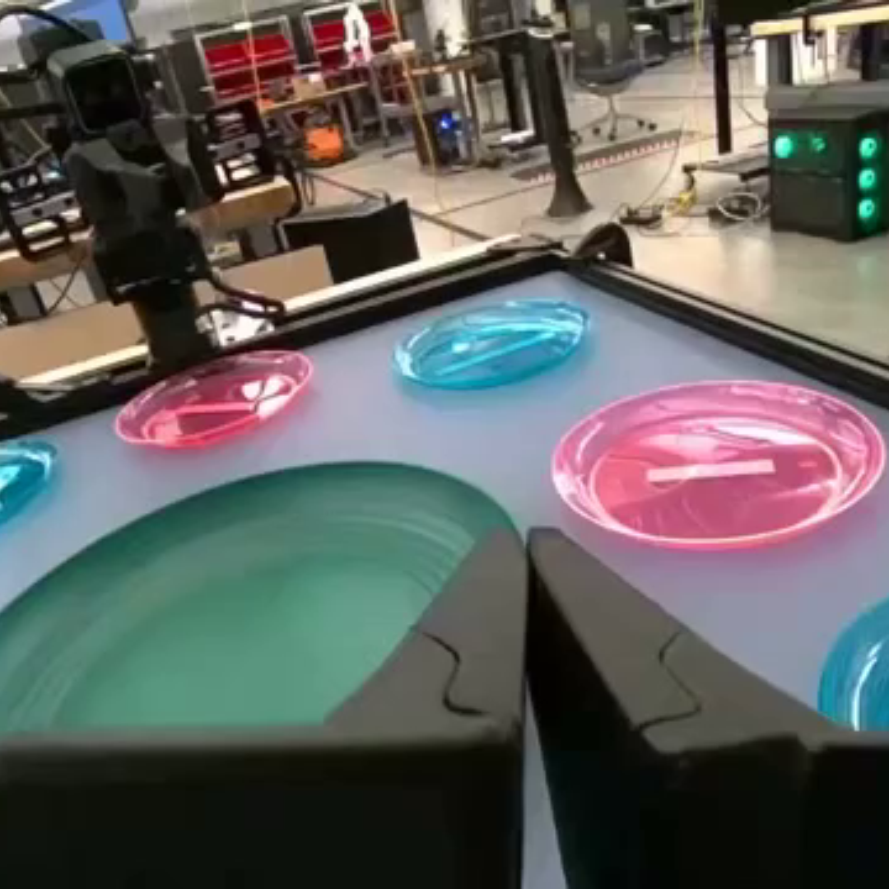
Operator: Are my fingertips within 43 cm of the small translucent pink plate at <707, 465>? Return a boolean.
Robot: true
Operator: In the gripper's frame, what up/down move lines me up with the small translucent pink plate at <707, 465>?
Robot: down by 10 cm
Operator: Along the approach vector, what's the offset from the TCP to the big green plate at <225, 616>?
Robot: 22 cm
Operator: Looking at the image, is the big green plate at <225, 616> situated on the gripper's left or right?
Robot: left
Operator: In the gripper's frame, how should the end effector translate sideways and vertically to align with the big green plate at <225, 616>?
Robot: left by 11 cm, then down by 15 cm
